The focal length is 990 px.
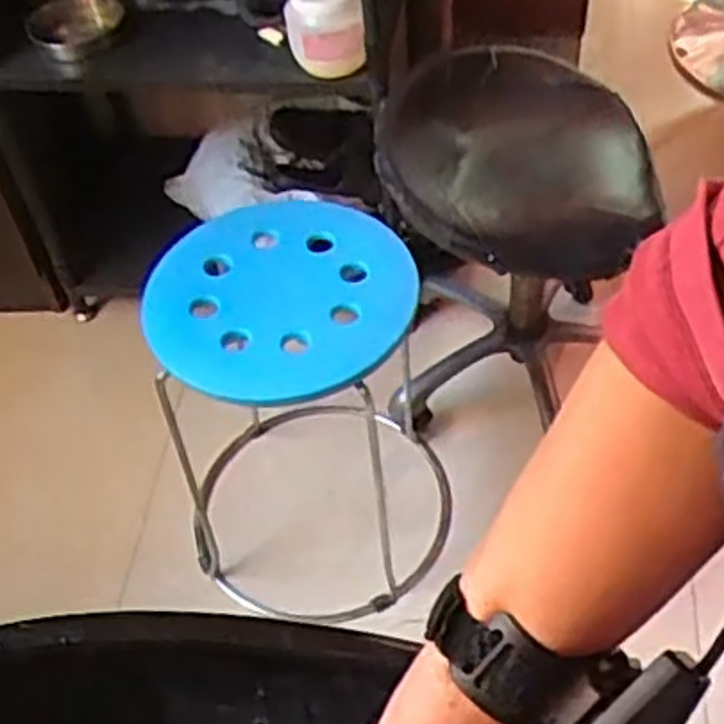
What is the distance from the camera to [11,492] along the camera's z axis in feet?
5.70

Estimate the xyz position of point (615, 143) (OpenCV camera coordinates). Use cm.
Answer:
(33.0, -28.3, 129.6)

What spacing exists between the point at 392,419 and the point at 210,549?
13.21 inches

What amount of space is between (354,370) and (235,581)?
48.9 centimetres

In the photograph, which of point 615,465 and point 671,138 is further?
point 671,138

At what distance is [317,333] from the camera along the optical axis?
110.5cm

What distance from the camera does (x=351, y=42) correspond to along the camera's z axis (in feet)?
4.36

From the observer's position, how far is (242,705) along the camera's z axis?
498 mm

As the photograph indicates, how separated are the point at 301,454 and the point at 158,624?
1.04m

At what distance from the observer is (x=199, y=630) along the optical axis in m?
0.48

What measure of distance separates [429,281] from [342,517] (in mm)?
395

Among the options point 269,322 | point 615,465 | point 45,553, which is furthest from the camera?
point 45,553

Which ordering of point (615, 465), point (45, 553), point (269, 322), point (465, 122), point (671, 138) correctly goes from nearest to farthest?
point (615, 465), point (269, 322), point (465, 122), point (45, 553), point (671, 138)

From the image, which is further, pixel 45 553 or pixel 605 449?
pixel 45 553

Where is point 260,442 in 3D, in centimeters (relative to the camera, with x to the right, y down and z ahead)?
(-15.7, 12.4, 153.2)

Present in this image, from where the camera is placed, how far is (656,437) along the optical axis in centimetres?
32.3

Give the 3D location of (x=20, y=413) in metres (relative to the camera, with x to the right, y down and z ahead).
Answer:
(-0.590, 0.090, 1.726)

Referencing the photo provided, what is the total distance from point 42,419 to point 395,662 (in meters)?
1.39

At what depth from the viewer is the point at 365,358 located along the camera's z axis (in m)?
1.07

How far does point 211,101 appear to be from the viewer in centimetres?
164.6

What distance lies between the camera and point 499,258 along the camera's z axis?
1.21 metres

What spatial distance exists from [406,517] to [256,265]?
0.59 meters

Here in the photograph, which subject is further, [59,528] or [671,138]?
[671,138]
